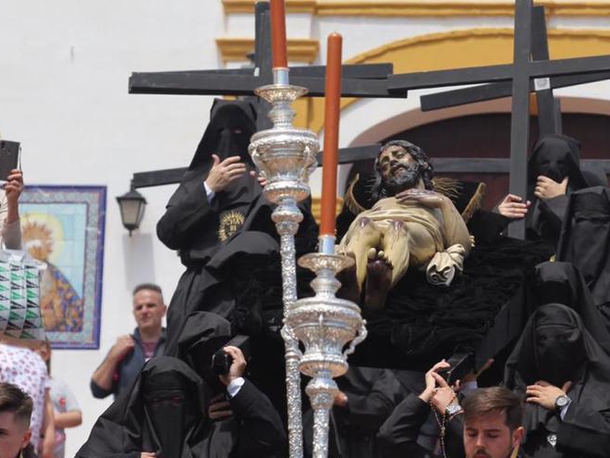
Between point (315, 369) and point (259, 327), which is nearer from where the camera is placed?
point (315, 369)

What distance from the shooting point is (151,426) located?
1116 centimetres

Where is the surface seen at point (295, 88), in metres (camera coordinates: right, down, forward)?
(-0.03, -0.46, 8.34)

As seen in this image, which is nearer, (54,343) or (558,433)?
(558,433)

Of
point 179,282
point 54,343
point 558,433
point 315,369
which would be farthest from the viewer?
point 54,343

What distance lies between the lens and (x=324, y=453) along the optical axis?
772cm

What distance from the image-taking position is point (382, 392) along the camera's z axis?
10973 mm

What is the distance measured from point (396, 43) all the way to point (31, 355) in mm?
7285

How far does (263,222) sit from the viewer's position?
12520 millimetres

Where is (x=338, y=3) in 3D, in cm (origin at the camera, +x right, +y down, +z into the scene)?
(25, -167, 1905)

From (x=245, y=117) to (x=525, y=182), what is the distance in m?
1.55

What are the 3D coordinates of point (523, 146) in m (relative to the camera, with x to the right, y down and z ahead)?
(1.10, -0.41, 12.86)

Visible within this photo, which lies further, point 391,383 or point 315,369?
point 391,383

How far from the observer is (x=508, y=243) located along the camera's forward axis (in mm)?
11730

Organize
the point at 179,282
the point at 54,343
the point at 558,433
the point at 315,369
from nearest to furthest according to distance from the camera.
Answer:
1. the point at 315,369
2. the point at 558,433
3. the point at 179,282
4. the point at 54,343

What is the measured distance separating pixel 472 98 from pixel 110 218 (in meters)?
5.58

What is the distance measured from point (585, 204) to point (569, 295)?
3.10ft

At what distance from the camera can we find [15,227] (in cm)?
1195

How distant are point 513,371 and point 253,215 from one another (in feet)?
6.35

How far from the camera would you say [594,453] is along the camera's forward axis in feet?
34.8

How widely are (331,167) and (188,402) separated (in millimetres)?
3526

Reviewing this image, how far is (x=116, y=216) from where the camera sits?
1894 centimetres

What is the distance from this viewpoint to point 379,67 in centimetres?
1396
